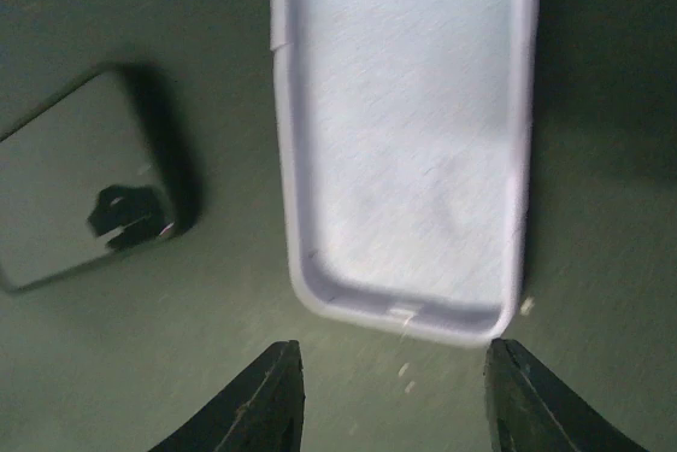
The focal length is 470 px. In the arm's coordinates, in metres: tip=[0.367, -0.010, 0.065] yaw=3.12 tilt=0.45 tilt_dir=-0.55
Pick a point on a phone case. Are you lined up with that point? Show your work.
Phone case: pixel (404, 113)
Where the gripper would land: (464, 268)
Error right in the picture ≈ -0.020 m
Error up in the picture ≈ 0.047 m
Picture right, in the arm's axes = (cos(yaw), sin(yaw)) = (cos(3.12), sin(3.12)) = (-1.000, 0.022)
Picture up, in the arm's axes = (-sin(yaw), cos(yaw)) = (-0.022, -1.000)
Move = error right × picture right + error up × picture up = -0.020 × (-1.000, 0.022) + 0.047 × (-0.022, -1.000) = (0.019, -0.047) m
Goal = tip + move = (0.367, -0.010) + (0.019, -0.047) = (0.386, -0.057) m
Length of the move = √(0.019² + (-0.047)²) = 0.051 m
Lined up (within 0.02 m)? 0.051 ≥ 0.02, so no
